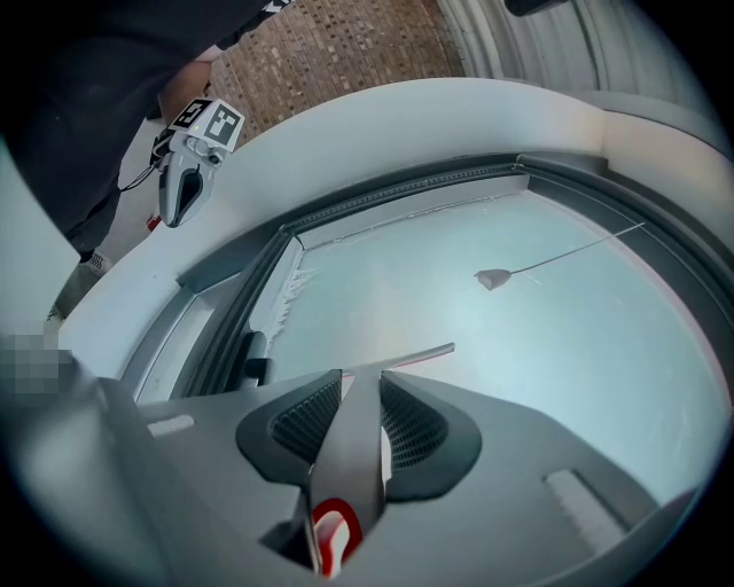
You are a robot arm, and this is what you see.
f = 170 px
When the spot at (482, 175) and the spot at (213, 302) are compared by distance to the camera, the closer is the spot at (482, 175).
Comparing the spot at (264, 260) and the spot at (215, 202), the smaller distance from the camera belongs to the spot at (264, 260).
The camera's distance to the spot at (237, 290) comes out to 28.0 centimetres.
The spot at (391, 225) lies at roughly 45.2 centimetres from the camera.
